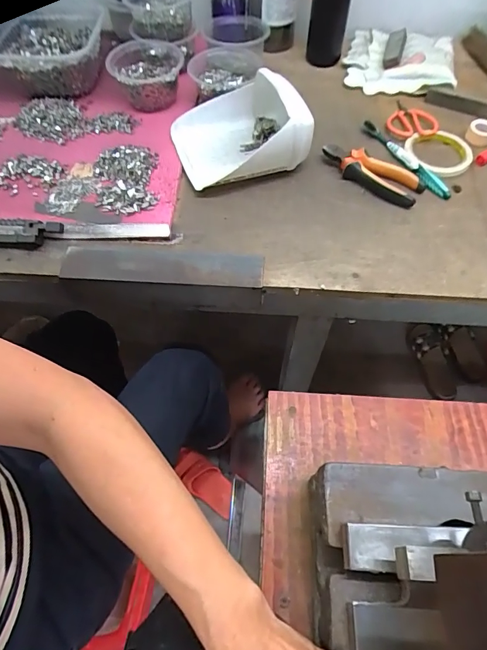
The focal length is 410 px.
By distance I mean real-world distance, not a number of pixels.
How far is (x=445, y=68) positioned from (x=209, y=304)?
56.5 cm

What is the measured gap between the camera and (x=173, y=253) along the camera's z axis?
0.52 m

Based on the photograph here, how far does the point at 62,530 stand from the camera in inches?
18.01

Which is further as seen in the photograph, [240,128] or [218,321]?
[218,321]

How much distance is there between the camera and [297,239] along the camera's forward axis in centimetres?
52.3

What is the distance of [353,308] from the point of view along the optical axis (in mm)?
520

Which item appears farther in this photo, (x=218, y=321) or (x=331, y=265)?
(x=218, y=321)

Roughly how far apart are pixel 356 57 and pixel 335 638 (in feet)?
2.87

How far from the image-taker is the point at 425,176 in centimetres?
57.3

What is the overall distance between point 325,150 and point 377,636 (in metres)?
0.56

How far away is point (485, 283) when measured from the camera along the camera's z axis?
492 millimetres

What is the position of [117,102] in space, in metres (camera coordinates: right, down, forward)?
(-0.202, -0.357, 0.652)

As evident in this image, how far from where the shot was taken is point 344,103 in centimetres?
72.2

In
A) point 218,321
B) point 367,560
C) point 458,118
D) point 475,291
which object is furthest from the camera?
point 218,321

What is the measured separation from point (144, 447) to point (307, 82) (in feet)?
2.24

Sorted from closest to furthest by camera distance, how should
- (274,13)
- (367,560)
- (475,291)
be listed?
(367,560), (475,291), (274,13)

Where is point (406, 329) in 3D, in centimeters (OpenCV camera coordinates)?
(48.0, 1.5, 119.6)

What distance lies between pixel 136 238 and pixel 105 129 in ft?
0.73

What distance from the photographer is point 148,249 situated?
0.52 meters

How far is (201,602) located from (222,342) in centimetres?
93.5

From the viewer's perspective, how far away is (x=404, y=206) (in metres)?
0.55

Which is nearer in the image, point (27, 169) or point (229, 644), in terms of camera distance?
point (229, 644)

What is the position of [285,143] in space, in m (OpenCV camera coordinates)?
(0.056, -0.242, 0.541)
